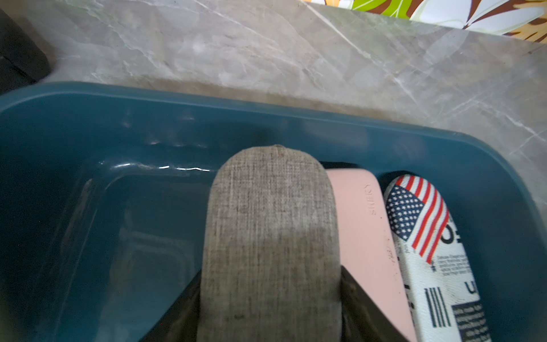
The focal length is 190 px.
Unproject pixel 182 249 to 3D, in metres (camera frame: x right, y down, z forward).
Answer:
(-0.069, 0.058, 0.149)

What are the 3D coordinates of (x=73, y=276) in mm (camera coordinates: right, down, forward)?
(-137, 69, 131)

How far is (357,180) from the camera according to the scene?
162mm

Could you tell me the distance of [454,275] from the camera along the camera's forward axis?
0.151 metres

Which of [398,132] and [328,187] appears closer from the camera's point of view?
[328,187]

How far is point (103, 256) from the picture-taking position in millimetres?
138

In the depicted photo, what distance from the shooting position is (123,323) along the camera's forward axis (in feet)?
0.429

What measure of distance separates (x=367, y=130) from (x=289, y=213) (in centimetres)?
9.3

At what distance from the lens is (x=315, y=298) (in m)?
0.073

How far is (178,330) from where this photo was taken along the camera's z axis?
0.062 metres

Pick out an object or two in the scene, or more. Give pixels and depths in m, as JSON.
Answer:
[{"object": "tub", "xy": [89, 118], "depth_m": 0.118}, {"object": "grey case", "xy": [271, 236], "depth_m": 0.075}]

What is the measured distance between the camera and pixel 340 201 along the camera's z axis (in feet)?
0.504

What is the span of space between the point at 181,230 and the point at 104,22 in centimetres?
22.6

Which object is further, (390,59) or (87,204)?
(390,59)

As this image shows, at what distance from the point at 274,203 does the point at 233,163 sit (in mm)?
24

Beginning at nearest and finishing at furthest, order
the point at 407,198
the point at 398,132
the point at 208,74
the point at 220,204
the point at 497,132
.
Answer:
the point at 220,204 → the point at 398,132 → the point at 407,198 → the point at 208,74 → the point at 497,132

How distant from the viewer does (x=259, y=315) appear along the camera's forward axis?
69 millimetres

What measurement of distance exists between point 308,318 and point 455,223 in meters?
0.188
